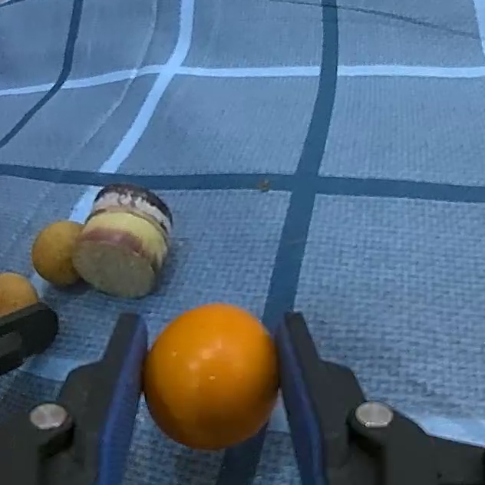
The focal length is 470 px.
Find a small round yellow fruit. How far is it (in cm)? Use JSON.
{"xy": [57, 242], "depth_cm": 18.2}
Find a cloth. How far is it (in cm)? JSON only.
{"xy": [440, 150], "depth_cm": 19.9}
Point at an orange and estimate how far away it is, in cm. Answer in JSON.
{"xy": [210, 371], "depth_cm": 10.4}
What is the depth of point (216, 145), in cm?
24.0
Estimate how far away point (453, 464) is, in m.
0.065
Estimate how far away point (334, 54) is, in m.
0.278
